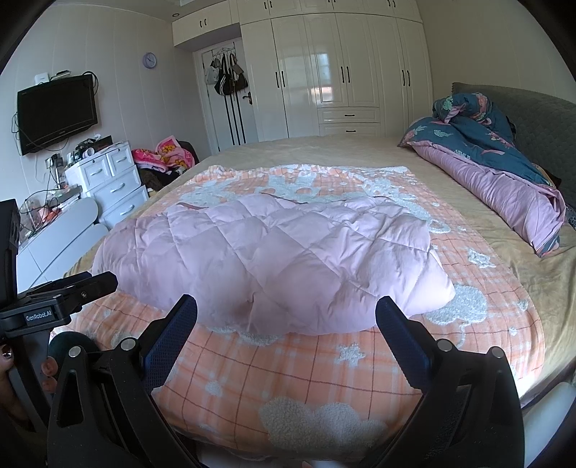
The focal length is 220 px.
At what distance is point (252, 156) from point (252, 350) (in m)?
1.19

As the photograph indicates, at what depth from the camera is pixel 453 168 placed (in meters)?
0.67

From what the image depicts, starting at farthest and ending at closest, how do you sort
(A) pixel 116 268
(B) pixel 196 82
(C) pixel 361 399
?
(B) pixel 196 82, (A) pixel 116 268, (C) pixel 361 399

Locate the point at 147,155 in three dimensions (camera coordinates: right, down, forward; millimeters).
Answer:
(-1243, -725, 1602)

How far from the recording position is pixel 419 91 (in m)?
1.96

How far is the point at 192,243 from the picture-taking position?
0.967 feet

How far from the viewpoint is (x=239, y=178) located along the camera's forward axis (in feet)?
2.90

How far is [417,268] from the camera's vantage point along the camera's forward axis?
19.5 centimetres

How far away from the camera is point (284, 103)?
7.822 ft

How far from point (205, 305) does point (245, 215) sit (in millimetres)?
179

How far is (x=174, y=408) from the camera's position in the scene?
0.20m

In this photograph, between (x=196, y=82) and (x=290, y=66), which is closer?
(x=290, y=66)

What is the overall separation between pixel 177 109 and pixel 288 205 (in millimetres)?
2926

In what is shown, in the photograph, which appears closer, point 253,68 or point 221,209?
point 221,209

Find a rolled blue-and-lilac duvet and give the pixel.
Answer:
(504, 173)

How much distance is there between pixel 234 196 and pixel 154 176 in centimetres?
128.8

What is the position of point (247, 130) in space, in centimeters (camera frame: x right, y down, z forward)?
(-59.2, -162.8, 308.5)

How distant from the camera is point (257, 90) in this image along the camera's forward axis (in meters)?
2.31
